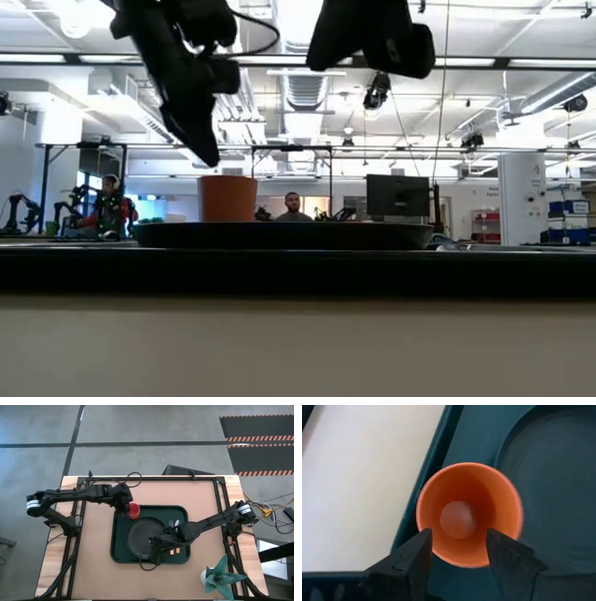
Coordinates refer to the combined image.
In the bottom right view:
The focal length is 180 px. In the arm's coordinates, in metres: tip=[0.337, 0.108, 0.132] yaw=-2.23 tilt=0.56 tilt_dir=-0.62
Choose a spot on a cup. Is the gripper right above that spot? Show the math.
Cup: at (469, 514)
Where the gripper would land: (454, 540)
Gap right in the image ~ 0.017 m
Gap up in the image ~ 0.030 m
Image right, in the arm's axes = (cos(yaw), sin(yaw)) = (cos(-2.23), sin(-2.23)) = (-0.612, -0.790)
Image up, in the arm's axes = (-sin(yaw), cos(yaw)) = (0.790, -0.612)
Move = gap right * image right + gap up * image up = 0.017 * (-0.612, -0.790) + 0.030 * (0.790, -0.612) = (0.013, -0.032) m
Target = tip + move = (0.337, 0.108) + (0.013, -0.032) = (0.350, 0.076) m
Distance to move = sqrt(0.013**2 + (-0.032)**2) = 0.035 m
Lined up (within 0.02 m)? 0.035 >= 0.02, so no
